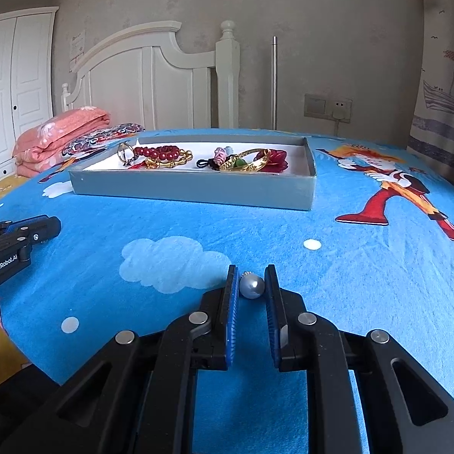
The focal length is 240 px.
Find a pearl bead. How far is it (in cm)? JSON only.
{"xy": [250, 283], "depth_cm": 11.8}
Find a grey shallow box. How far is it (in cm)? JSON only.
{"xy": [284, 190], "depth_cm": 19.9}
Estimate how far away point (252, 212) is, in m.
0.20
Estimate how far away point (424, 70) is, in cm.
40.1
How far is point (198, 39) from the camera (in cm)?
80.8
